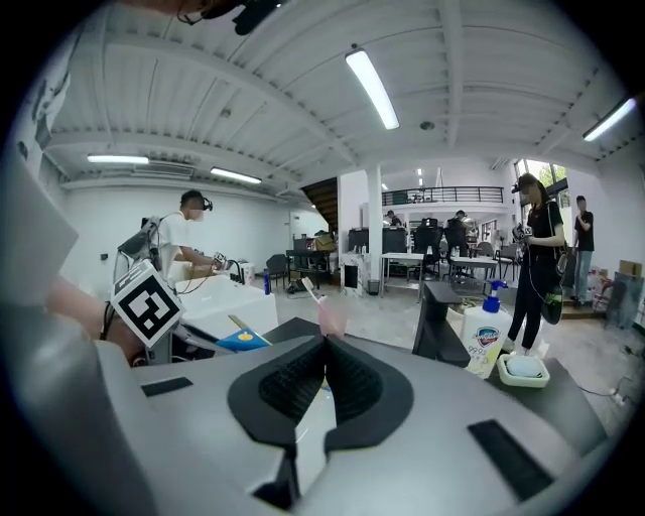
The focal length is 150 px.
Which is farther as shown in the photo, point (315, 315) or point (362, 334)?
point (315, 315)

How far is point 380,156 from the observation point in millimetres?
2821

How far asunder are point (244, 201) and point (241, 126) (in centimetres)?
294.7

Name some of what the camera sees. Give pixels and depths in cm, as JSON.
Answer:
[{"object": "squeegee", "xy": [242, 341], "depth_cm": 23.6}]

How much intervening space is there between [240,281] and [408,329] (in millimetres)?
2248

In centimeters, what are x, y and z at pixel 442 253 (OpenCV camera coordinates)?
(251.5, -12.4, 279.7)

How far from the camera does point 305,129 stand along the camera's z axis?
7.123ft

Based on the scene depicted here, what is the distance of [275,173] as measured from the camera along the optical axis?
3.479 m

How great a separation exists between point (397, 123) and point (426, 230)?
6.440 feet

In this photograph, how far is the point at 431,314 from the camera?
0.246 m

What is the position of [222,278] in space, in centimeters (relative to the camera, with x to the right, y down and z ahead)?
(-153.6, 29.0, 202.4)

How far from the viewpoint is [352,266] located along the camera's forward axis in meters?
2.989

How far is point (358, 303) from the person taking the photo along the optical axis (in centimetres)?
265.0

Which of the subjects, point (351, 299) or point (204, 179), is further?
point (204, 179)

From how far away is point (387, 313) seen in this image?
7.279ft

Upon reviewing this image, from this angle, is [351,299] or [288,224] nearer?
[351,299]

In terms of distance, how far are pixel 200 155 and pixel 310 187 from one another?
3.093 metres

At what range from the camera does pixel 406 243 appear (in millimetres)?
3052
